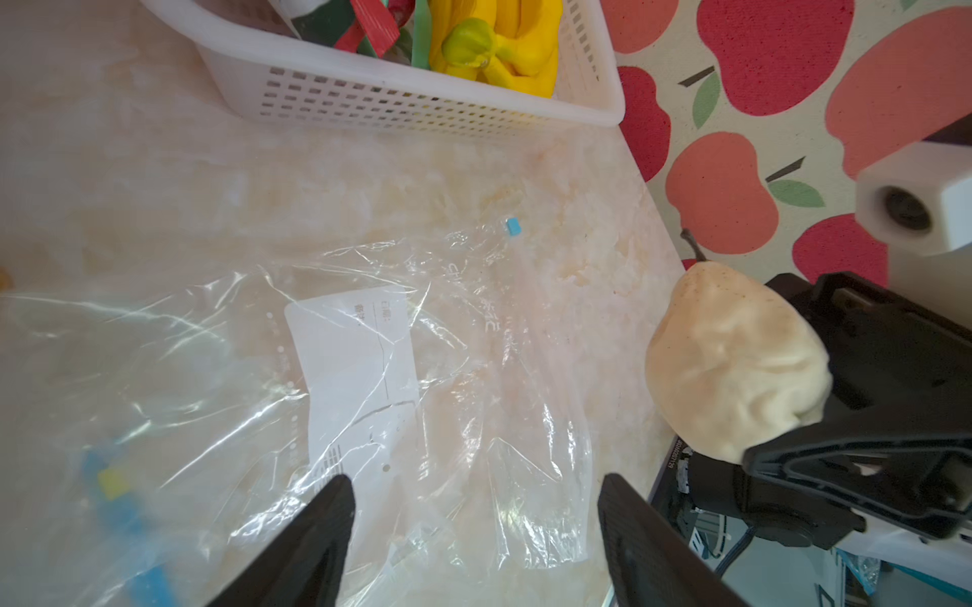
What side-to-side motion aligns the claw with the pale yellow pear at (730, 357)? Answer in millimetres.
Right by 105 millimetres
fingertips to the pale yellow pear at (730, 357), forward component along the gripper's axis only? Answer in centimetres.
5.4 centimetres
